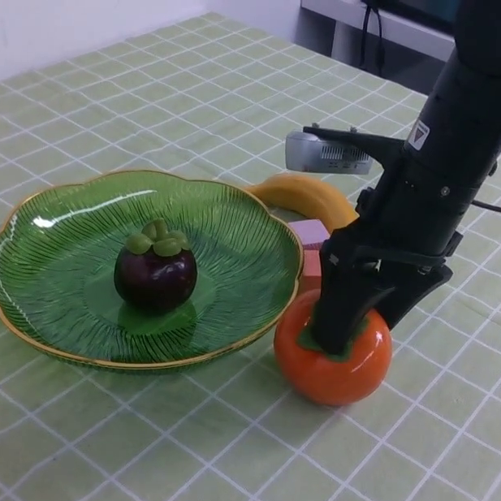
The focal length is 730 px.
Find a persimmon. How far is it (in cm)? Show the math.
Location: (336, 380)
Opposite edges: (275, 330), (386, 372)
Size in the image = sqrt((386 - 275)^2 + (372 - 330)^2) = 119 px
True size ≈ 8.2 cm
Depth = focal length * true size / size in the image = 730 * 8.2 / 119 = 50.3 cm
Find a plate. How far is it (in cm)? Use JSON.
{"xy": [51, 252], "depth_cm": 59.3}
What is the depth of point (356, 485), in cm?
47.6
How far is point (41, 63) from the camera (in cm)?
84.8
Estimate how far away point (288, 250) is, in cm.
59.9
